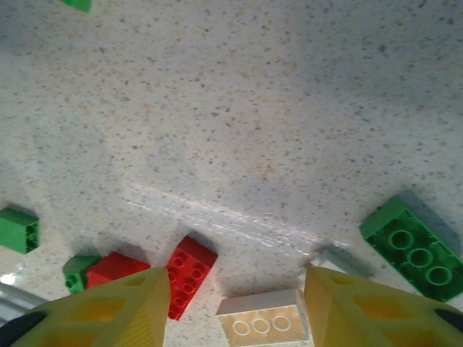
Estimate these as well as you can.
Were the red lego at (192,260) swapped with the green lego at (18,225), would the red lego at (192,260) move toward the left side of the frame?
yes
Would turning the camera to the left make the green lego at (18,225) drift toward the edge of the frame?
no
